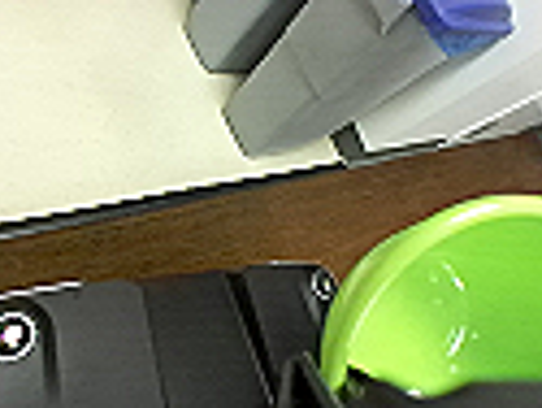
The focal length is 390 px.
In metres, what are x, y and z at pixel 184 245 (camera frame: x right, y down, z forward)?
(-0.204, 0.096, 0.913)

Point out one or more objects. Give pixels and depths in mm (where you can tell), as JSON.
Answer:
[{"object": "green bowl", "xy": [479, 297]}, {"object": "brown strip", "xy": [210, 227], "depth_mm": 972}]

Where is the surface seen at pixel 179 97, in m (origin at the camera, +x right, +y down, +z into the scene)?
(-0.248, -0.289, 1.059)

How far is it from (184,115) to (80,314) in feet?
2.137

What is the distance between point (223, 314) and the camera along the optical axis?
2.271 feet

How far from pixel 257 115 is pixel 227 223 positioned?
29.3 cm

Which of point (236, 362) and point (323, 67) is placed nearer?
point (236, 362)

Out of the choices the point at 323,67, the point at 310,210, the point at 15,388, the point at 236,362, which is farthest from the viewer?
the point at 310,210

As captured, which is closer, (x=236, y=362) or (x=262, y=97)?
(x=236, y=362)

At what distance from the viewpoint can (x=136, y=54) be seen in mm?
997

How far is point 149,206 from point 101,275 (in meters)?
0.226

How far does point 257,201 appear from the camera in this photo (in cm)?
107.9

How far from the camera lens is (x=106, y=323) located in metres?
0.532

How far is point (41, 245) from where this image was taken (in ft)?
2.509

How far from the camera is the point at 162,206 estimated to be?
0.951m

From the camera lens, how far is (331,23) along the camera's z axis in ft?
2.726

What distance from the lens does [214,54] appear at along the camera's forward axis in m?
1.089

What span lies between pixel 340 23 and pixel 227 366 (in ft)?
2.281
